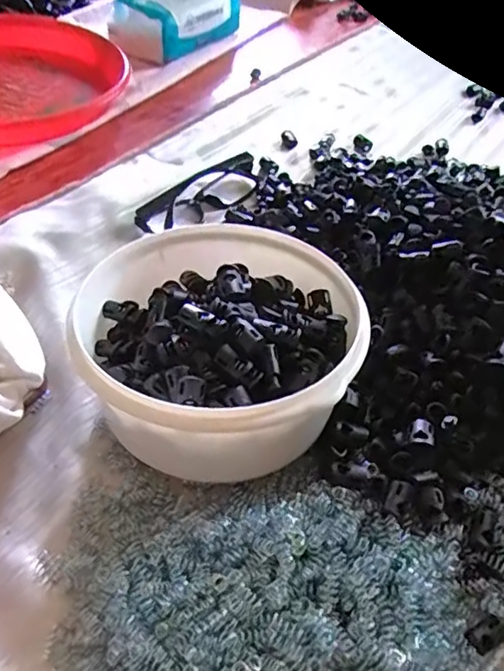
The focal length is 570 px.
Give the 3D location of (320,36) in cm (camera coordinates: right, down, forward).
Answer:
(9.5, -41.6, 79.8)

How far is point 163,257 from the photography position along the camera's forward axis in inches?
14.44

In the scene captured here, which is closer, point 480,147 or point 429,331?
point 429,331

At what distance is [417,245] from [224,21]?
505 millimetres

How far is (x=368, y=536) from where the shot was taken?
0.923ft

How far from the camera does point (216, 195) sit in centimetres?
51.9

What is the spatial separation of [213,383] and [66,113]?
43.2 centimetres

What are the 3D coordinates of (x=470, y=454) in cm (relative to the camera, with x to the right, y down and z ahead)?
(11.7, 6.4, 30.3)

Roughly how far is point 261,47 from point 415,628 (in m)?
0.73

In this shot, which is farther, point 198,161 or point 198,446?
point 198,161

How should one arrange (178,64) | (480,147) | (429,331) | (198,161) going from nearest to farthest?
1. (429,331)
2. (198,161)
3. (480,147)
4. (178,64)

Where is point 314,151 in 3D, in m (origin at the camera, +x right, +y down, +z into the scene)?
(0.063, -0.186, 0.578)

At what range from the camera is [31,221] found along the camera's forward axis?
1.520 feet

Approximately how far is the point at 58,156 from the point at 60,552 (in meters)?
0.40

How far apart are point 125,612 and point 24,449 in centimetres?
12.2

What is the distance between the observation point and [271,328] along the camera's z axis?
0.31 metres

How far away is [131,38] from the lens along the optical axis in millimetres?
673

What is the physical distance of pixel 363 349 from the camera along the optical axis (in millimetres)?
294

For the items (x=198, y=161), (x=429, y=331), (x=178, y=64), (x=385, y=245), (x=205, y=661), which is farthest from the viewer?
(x=178, y=64)

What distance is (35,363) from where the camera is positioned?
0.35m

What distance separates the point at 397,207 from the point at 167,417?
24.2cm

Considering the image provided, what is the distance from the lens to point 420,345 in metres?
0.34
